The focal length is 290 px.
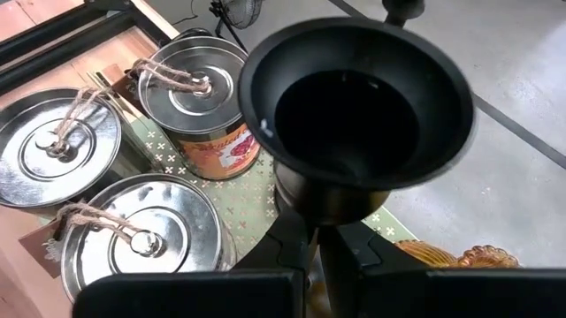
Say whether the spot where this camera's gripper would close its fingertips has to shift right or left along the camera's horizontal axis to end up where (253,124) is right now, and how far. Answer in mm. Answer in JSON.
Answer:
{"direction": "left", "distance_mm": 18}

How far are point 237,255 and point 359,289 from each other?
0.180 metres

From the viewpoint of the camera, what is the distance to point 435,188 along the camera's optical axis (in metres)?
1.299

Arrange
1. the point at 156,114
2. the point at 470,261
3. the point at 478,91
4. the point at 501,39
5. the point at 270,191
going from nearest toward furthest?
the point at 470,261 → the point at 156,114 → the point at 270,191 → the point at 478,91 → the point at 501,39

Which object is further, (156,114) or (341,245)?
(156,114)

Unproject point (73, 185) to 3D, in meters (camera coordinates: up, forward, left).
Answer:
(-0.014, 0.152, 0.115)

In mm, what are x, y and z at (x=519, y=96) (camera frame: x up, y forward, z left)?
(338, 1547, -1259)

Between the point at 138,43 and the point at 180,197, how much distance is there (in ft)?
1.429

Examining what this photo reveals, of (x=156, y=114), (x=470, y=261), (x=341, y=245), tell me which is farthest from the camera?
(x=156, y=114)

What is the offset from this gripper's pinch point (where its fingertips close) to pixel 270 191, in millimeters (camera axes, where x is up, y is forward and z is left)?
(-9, 138, 26)

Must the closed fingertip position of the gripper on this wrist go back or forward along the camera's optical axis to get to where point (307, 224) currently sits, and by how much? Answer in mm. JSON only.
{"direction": "back", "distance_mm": 27}

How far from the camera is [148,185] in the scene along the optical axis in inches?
6.11

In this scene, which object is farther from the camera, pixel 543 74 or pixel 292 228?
pixel 543 74

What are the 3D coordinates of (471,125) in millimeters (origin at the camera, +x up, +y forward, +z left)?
(7, 62, -40)

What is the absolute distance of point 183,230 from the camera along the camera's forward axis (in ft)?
0.486

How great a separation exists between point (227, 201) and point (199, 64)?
0.368 feet

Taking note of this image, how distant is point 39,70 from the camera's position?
1.440ft

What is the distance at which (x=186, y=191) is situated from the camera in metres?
0.157

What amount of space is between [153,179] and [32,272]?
0.309m

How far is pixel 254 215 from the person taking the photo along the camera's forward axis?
23.8 cm

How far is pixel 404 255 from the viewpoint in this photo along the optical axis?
6.3 centimetres

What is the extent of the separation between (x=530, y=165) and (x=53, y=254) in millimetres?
1788

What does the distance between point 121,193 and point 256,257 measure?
12.1 cm

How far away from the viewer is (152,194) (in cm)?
15.3

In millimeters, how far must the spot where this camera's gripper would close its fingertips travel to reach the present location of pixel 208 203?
69

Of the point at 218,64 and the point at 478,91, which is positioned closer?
the point at 218,64

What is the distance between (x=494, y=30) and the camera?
1749mm
